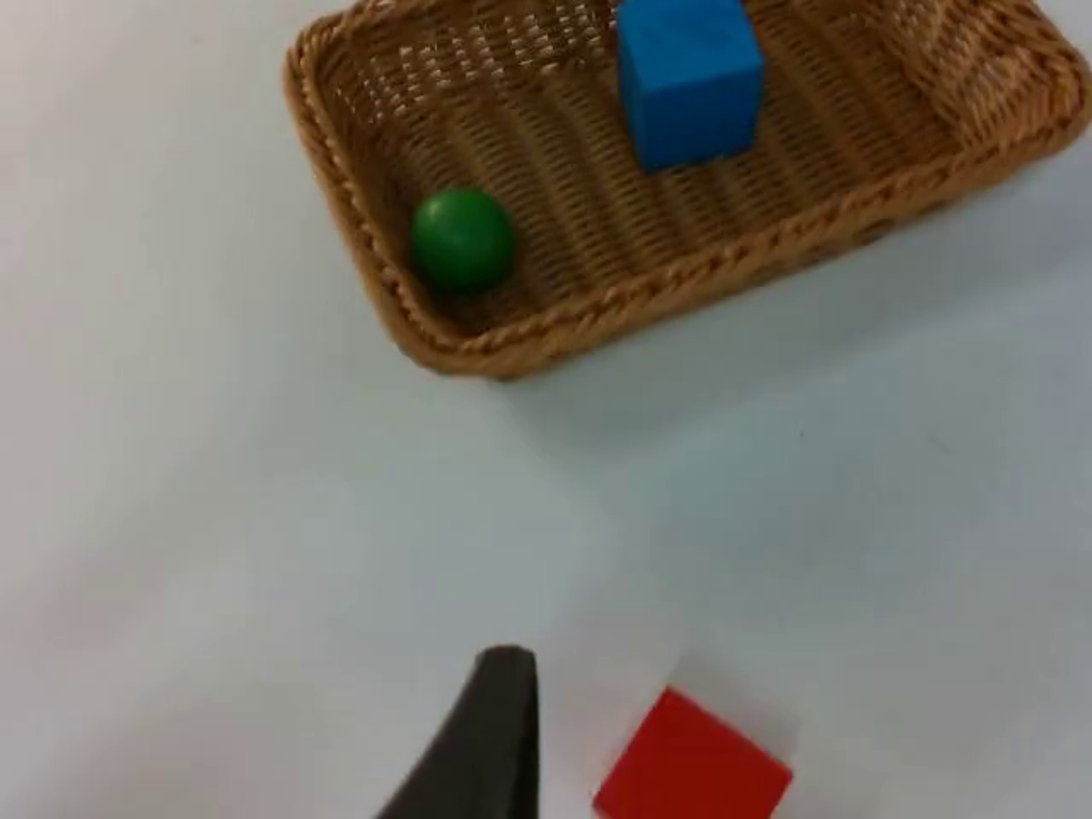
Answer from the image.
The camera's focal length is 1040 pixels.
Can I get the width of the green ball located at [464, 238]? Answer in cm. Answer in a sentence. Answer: Measured across, the green ball located at [464, 238] comes to 4.1 centimetres.
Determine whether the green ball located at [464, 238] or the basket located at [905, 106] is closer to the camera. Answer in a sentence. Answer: Of the green ball located at [464, 238] and the basket located at [905, 106], the camera is closer to the green ball.
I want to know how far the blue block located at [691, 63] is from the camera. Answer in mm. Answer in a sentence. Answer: The camera sees the blue block located at [691, 63] at a depth of 427 millimetres.
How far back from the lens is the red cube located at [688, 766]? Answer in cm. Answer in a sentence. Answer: The red cube located at [688, 766] has a depth from the camera of 33.7 centimetres.
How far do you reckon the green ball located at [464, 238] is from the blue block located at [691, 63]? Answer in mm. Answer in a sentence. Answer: Taking depth into account, the green ball located at [464, 238] and the blue block located at [691, 63] are 117 millimetres apart.
